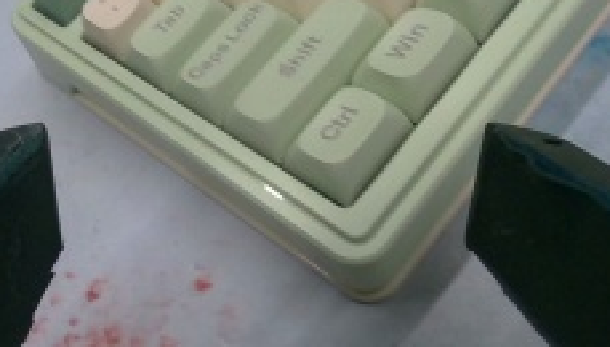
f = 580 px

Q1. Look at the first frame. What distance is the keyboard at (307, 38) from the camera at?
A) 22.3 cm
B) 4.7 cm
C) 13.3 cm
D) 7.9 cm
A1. C) 13.3 cm

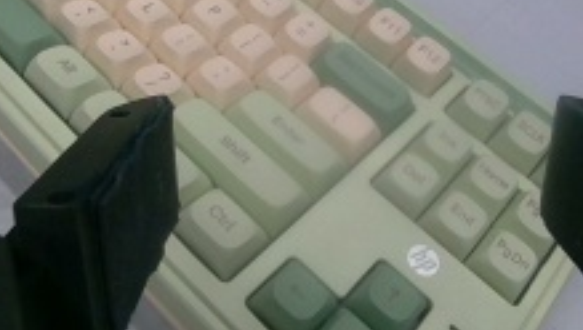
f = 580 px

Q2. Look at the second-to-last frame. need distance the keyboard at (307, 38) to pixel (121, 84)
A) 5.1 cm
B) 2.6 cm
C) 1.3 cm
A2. A) 5.1 cm

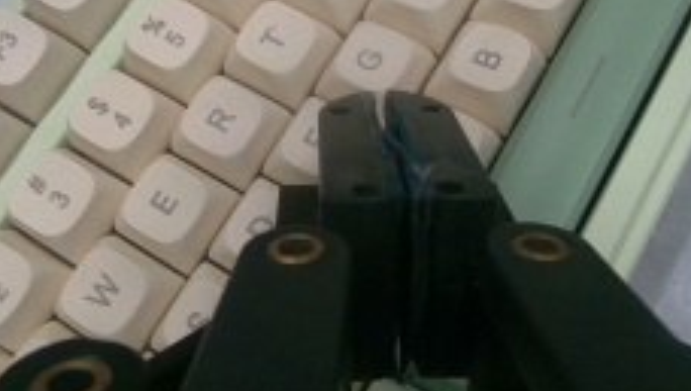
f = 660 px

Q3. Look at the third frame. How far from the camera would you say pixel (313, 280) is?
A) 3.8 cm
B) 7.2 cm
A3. B) 7.2 cm

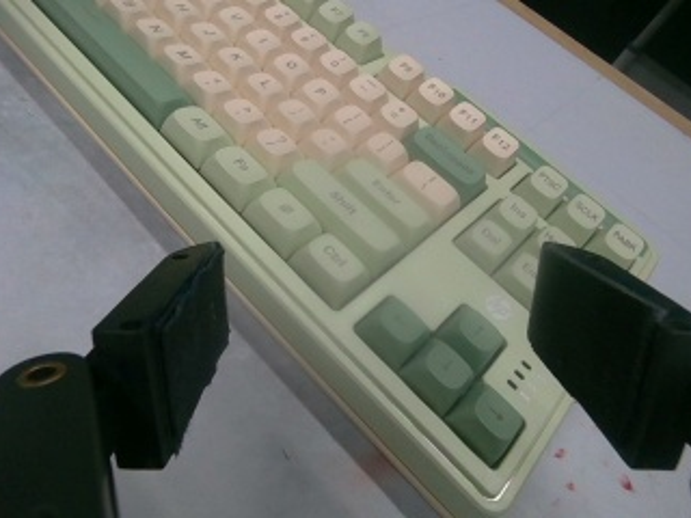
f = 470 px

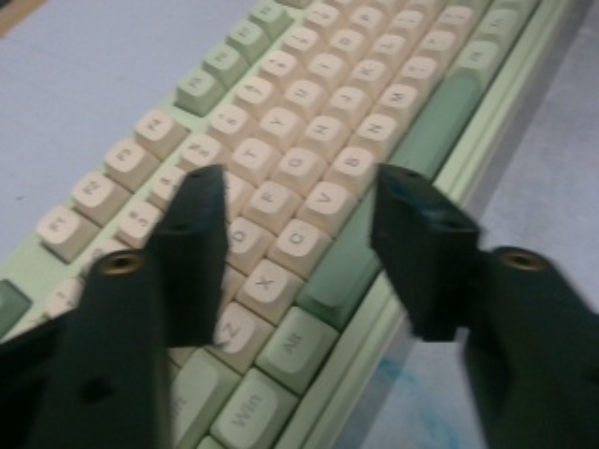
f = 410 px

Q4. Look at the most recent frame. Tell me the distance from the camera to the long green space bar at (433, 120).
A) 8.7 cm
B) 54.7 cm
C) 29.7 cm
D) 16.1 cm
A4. D) 16.1 cm

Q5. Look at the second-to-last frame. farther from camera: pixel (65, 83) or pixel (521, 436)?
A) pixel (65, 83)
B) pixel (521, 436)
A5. A) pixel (65, 83)

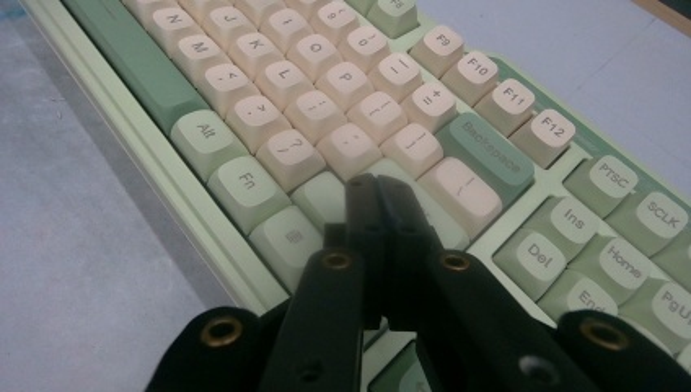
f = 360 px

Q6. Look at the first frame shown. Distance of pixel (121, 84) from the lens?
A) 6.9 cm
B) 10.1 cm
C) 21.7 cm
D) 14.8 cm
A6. D) 14.8 cm

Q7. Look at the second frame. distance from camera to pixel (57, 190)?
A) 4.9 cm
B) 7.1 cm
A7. B) 7.1 cm

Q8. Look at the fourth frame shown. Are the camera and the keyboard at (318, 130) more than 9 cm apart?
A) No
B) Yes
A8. B) Yes

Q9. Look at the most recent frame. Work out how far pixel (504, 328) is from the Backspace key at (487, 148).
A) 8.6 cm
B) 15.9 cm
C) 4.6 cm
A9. A) 8.6 cm

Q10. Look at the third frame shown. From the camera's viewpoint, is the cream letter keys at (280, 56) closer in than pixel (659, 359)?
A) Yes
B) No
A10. B) No

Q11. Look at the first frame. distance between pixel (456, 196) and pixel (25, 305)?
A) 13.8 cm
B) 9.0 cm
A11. B) 9.0 cm

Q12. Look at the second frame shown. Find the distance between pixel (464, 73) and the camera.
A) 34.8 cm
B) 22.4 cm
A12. B) 22.4 cm

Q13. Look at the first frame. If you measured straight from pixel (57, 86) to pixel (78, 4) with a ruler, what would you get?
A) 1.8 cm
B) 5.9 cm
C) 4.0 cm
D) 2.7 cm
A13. C) 4.0 cm

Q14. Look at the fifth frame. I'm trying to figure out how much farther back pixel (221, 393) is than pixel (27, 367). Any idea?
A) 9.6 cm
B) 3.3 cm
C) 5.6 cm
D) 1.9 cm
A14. C) 5.6 cm

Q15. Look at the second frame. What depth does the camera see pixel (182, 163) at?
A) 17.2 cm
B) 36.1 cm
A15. A) 17.2 cm

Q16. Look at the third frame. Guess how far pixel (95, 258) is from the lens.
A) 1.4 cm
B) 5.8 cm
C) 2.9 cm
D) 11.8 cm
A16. D) 11.8 cm

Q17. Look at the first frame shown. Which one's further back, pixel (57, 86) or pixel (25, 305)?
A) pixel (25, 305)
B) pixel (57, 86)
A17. B) pixel (57, 86)

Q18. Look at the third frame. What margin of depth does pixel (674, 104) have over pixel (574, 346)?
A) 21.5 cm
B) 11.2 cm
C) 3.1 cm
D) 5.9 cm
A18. D) 5.9 cm

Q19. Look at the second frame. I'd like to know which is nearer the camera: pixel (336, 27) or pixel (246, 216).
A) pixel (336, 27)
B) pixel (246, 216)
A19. B) pixel (246, 216)

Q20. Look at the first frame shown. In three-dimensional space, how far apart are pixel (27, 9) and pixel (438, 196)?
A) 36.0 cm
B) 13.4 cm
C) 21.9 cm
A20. B) 13.4 cm

